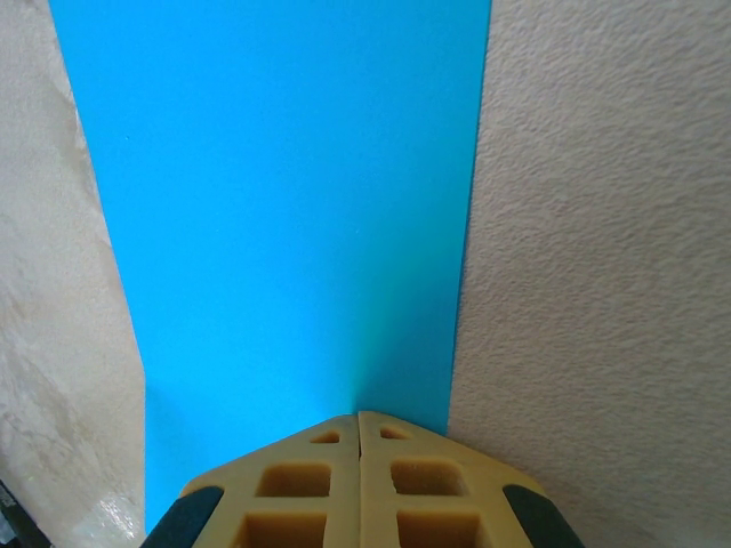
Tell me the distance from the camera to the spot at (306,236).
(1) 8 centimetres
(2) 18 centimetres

1

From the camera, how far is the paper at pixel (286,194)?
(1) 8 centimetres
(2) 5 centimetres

1

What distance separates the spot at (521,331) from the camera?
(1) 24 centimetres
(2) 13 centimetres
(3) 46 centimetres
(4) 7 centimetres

4

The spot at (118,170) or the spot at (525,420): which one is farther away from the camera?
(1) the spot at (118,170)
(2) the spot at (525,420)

1

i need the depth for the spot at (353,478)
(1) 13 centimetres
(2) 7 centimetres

2

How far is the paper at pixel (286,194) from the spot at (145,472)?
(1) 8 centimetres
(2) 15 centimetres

2

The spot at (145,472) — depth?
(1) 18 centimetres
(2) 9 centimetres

1

